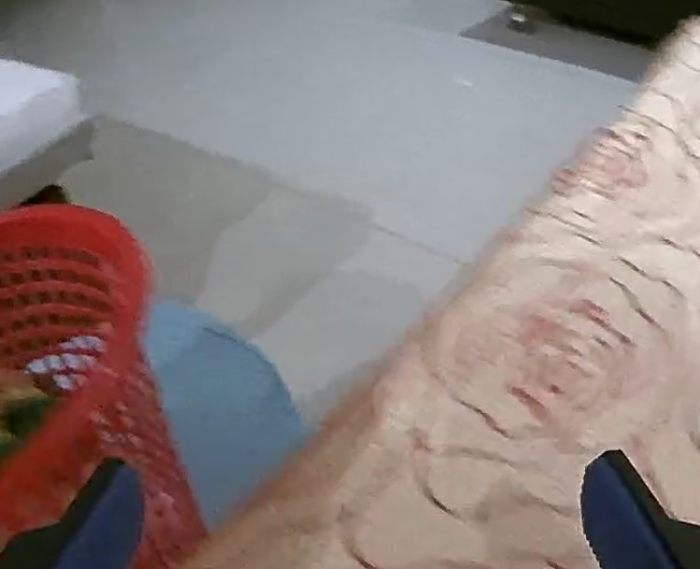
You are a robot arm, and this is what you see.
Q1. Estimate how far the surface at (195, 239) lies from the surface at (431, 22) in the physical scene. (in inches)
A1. 34.8 inches.

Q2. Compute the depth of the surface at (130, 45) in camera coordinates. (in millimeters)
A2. 1780 millimeters.

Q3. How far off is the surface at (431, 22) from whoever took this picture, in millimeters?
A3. 1533 millimeters.

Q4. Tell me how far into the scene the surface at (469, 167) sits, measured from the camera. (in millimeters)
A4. 1059 millimeters.

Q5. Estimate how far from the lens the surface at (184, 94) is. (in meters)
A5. 1.444 meters.

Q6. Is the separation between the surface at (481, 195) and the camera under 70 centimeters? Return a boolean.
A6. False

